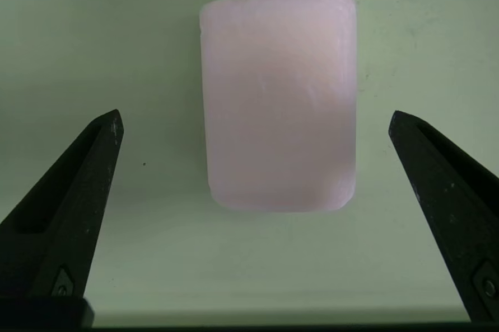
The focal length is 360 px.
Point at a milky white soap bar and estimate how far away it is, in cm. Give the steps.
Pixel: (279, 98)
Edges: (203, 103), (356, 101)
Apparent span = sqrt((356 - 203)^2 + (103 - 101)^2) = 153 px
Real span ≈ 5.9 cm
Distance from the camera = focal length * real span / apparent span = 360 * 5.9 / 153 = 13.9 cm
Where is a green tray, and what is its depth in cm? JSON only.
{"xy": [11, 42], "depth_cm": 17.0}
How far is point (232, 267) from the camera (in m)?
0.180
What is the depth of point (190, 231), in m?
0.179
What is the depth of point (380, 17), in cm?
15.7
